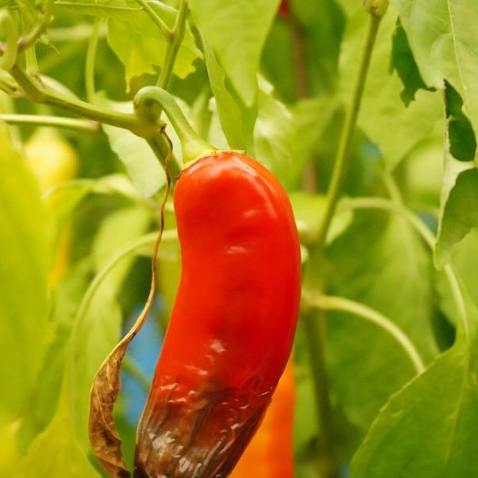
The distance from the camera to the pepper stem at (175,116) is 13.0 inches.
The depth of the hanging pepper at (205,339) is 12.6 inches.
